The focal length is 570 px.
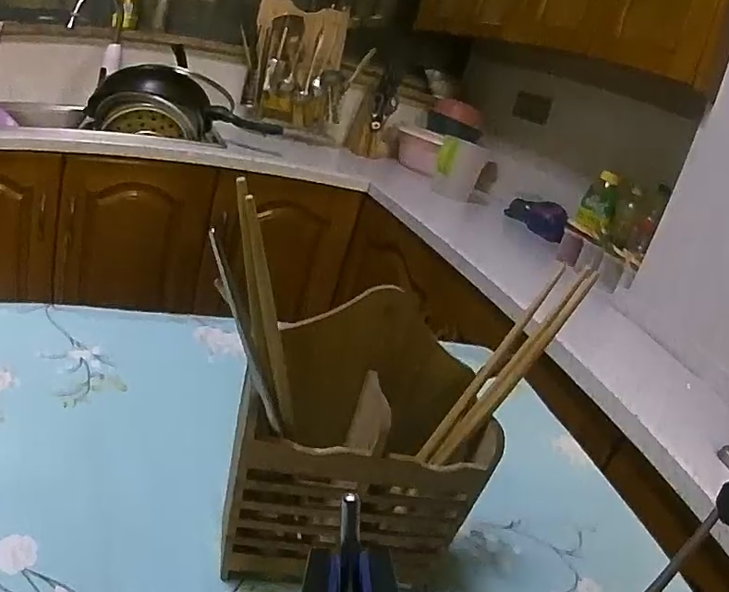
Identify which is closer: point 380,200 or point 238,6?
point 380,200

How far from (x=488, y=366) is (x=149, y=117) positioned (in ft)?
3.745

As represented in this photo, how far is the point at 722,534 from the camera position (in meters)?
0.465

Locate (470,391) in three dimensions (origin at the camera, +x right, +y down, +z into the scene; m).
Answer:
(0.064, 0.056, 0.339)

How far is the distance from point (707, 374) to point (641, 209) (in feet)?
1.754

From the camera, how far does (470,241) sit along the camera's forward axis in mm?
1100

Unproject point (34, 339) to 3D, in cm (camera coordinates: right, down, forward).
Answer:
(-31.3, 2.8, 48.0)

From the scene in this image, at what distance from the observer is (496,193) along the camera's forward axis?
181.0cm

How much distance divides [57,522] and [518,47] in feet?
5.073

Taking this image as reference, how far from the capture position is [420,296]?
1111 mm

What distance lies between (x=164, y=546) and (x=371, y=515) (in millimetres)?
137

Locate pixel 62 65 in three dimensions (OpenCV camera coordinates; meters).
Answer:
(-0.866, -0.737, 1.437)

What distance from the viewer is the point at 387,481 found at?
0.986 ft

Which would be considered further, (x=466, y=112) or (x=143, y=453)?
(x=466, y=112)

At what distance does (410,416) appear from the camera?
14.10 inches

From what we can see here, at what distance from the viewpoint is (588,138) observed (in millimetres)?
1472

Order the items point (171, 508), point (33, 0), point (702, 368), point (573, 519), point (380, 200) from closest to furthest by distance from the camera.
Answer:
point (171, 508)
point (573, 519)
point (702, 368)
point (380, 200)
point (33, 0)

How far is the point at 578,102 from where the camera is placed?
1.521m

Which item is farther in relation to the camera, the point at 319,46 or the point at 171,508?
the point at 319,46

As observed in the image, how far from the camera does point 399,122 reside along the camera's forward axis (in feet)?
5.936

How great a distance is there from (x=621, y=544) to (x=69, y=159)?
47.67 inches

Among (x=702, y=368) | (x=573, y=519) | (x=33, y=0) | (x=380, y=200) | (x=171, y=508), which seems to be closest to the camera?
(x=171, y=508)

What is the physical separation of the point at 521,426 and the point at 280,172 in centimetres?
89.3
